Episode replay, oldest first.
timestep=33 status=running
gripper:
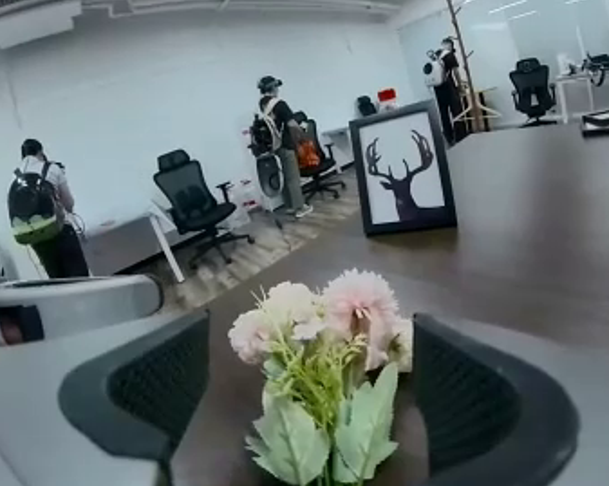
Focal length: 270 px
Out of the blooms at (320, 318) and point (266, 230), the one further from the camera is point (266, 230).
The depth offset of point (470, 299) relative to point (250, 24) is -2.82 m.
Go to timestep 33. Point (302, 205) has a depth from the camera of 3.15 m.
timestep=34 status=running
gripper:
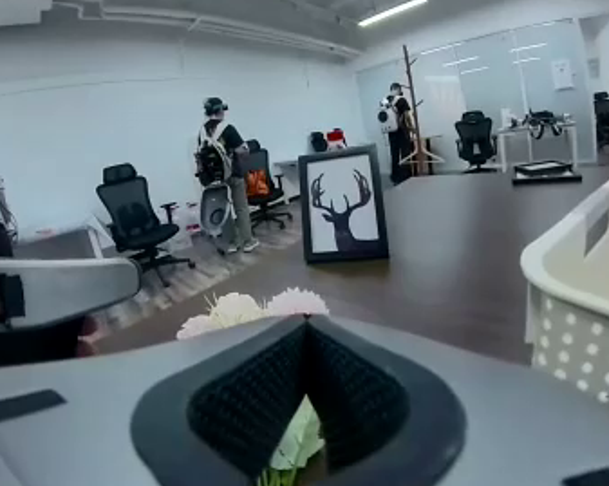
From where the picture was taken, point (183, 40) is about 2.91 m away.
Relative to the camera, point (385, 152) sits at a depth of 5.20 m.
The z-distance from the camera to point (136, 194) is 2.57 m.
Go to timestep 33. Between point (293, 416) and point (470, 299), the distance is 0.21 m.
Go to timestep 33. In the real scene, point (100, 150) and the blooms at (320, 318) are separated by 3.48 m, point to point.
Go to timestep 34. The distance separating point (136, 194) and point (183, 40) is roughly 2.26 m.
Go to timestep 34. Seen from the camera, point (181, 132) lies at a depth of 3.17 m.
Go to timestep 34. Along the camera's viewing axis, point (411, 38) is 3.93 m out.
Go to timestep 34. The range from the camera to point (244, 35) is 3.21 m.
